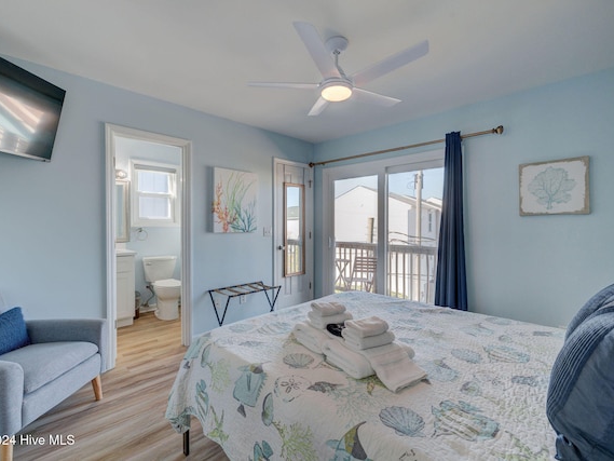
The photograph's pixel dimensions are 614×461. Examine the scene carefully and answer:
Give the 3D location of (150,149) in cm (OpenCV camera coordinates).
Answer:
(-229, -119, 456)

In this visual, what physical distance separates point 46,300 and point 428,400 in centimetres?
289

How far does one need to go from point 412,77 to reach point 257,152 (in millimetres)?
2100

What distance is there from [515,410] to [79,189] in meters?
3.25

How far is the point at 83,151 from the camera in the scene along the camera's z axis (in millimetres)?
2663

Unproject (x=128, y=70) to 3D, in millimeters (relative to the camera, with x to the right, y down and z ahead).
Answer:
(-1415, -1276, 2482)

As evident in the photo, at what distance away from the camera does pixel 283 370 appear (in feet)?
4.27

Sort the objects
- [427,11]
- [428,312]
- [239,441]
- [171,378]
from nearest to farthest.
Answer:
[239,441] → [427,11] → [428,312] → [171,378]

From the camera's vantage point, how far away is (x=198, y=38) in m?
2.01

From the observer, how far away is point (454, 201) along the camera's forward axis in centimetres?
301

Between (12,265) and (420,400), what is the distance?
2.92m

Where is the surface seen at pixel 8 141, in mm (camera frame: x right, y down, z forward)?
(-1956, -581, 2080)

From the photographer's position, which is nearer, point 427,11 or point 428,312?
point 427,11

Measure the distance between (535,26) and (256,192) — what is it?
3.00 m

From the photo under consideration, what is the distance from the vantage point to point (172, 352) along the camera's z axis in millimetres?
3158

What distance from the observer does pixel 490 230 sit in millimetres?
2893

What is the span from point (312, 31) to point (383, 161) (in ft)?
8.13

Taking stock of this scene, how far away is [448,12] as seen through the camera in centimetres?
170

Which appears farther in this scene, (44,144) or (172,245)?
(172,245)

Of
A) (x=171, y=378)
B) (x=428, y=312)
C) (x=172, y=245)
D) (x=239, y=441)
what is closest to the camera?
(x=239, y=441)

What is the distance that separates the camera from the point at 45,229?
2502 millimetres

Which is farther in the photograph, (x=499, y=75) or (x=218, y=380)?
(x=499, y=75)

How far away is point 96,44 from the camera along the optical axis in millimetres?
2127
